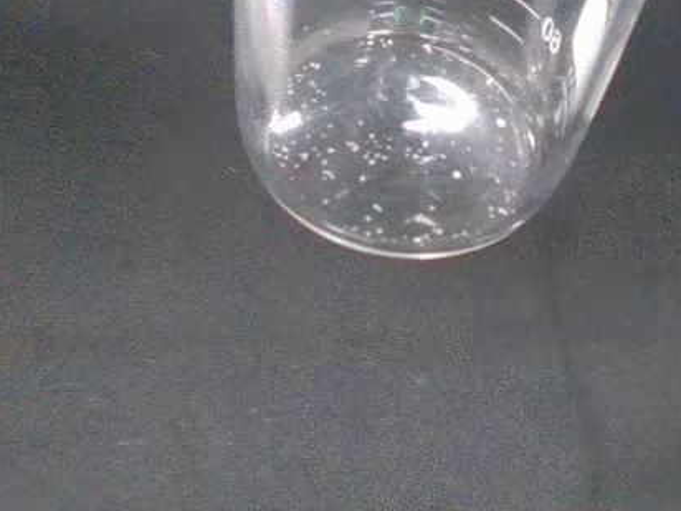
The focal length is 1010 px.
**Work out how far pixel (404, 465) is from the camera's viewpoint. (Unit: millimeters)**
302 mm

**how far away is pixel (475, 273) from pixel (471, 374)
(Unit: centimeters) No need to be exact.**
4 cm

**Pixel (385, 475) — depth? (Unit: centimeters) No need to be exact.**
30 cm

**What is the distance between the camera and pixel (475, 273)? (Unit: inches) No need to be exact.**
14 in

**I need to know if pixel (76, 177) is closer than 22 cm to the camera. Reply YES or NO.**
NO

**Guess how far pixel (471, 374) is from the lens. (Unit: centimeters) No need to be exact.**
32 cm

